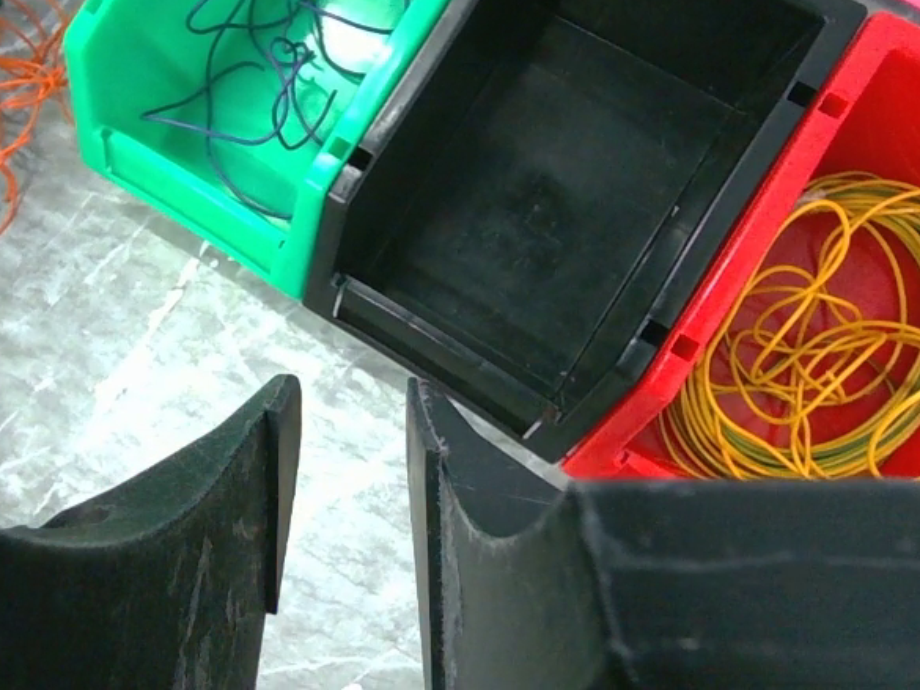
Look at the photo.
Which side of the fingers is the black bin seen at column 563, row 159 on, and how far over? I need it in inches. right 3.4 in
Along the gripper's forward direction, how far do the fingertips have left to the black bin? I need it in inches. 6.4 in
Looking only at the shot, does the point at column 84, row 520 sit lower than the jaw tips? yes
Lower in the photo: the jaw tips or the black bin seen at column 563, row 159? the jaw tips
